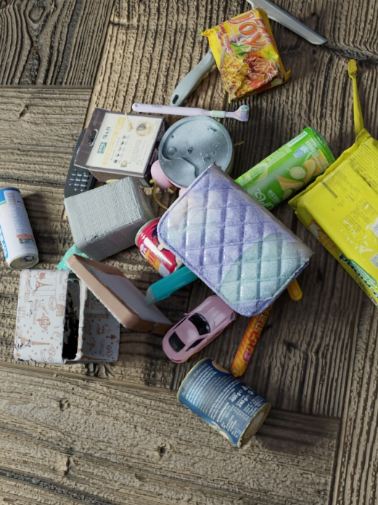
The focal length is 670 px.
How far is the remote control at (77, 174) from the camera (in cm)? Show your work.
Edge pixels: (84, 128), (66, 197)
Physical size across the line of sight ≈ 12.0 cm
Size in pixels = √((84 - 66)² + (197 - 128)²) = 71 px
Depth = focal length · physical size / size in pixels = 670 · 12.0 / 71 = 113.2 cm
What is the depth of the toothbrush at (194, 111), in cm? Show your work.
Edge pixels: (134, 111), (248, 113)
Physical size across the line of sight ≈ 18.4 cm
Size in pixels = √((248 - 134)² + (113 - 111)²) = 114 px
Depth = focal length · physical size / size in pixels = 670 · 18.4 / 114 = 108.1 cm
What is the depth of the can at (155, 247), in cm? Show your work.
Edge pixels: (143, 224), (169, 274)
Physical size across the line of sight ≈ 8.5 cm
Size in pixels = √((169 - 143)² + (274 - 224)²) = 56 px
Depth = focal length · physical size / size in pixels = 670 · 8.5 / 56 = 101.7 cm
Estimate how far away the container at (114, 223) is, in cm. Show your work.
Edge pixels: (71, 233), (150, 205)
Physical size across the line of sight ≈ 13.2 cm
Size in pixels = √((150 - 71)² + (233 - 205)²) = 84 px
Depth = focal length · physical size / size in pixels = 670 · 13.2 / 84 = 105.3 cm
